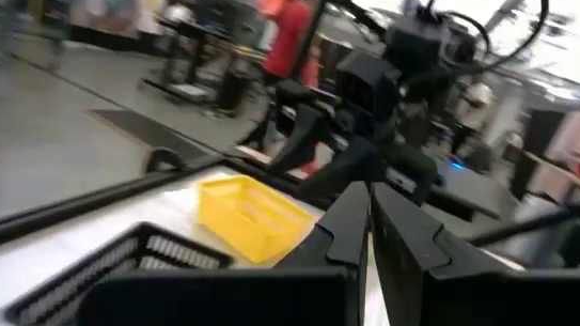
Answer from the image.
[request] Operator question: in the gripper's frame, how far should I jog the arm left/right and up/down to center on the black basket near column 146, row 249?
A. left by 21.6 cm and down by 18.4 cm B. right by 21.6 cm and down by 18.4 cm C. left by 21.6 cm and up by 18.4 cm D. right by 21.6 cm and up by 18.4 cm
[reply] A
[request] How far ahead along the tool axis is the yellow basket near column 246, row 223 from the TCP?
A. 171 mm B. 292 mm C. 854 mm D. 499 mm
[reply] B
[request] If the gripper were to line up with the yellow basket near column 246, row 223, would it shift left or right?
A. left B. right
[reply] A
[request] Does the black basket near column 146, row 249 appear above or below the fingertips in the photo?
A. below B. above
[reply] A
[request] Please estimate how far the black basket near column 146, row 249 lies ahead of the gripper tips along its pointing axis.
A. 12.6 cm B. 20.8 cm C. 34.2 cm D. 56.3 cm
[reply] B
